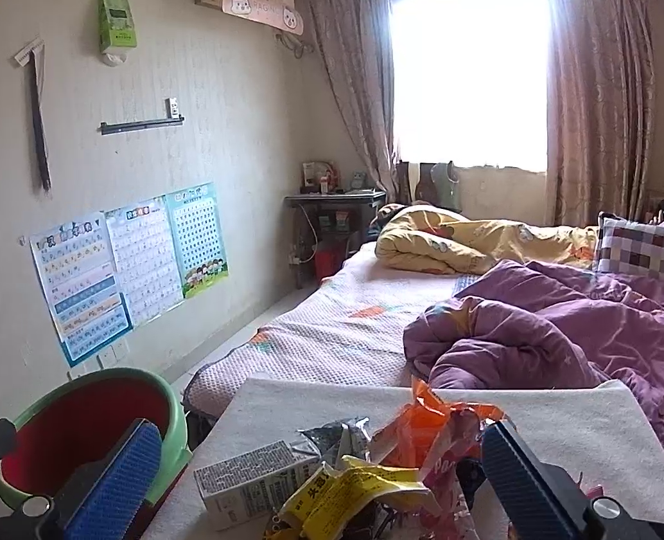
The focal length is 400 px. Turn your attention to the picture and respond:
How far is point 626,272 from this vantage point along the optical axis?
1.33 metres

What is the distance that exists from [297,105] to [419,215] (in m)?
1.58

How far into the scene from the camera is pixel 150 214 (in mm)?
1783

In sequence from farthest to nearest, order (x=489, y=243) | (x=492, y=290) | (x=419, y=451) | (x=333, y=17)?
(x=333, y=17) → (x=489, y=243) → (x=492, y=290) → (x=419, y=451)

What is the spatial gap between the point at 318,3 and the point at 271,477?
3.29 metres

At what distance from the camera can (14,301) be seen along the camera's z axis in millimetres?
1132

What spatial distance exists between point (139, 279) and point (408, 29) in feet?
8.27

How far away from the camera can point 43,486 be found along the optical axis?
339 mm

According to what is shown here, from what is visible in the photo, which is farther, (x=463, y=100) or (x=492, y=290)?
(x=463, y=100)

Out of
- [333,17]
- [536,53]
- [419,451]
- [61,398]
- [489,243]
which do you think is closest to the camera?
[419,451]

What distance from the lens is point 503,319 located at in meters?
0.91

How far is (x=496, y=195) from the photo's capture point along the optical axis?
2709mm

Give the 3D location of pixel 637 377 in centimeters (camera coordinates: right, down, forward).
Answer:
(78.6, 24.3, 75.8)

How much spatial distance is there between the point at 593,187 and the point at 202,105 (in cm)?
258.8

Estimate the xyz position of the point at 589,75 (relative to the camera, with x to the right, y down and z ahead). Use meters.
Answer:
(1.776, -1.407, 2.072)

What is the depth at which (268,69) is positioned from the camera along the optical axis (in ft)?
8.53

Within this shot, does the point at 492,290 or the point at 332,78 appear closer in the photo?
the point at 492,290

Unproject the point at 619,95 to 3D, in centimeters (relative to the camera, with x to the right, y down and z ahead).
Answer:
(197.8, -127.7, 200.7)

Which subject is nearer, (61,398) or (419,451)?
(419,451)

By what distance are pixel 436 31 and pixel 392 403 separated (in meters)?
2.90

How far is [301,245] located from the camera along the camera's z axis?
310.1 cm

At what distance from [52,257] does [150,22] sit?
1280 mm

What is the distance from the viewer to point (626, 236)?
1362mm
